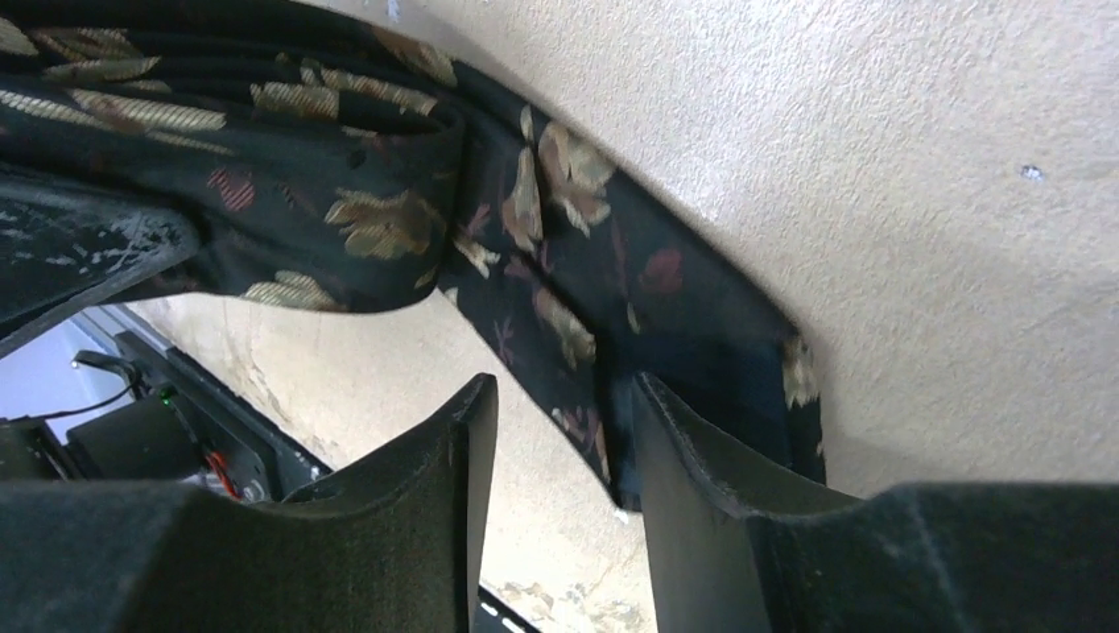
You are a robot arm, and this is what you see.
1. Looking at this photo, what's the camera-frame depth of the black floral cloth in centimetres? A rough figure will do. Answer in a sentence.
The scene depth at the black floral cloth is 13 cm.
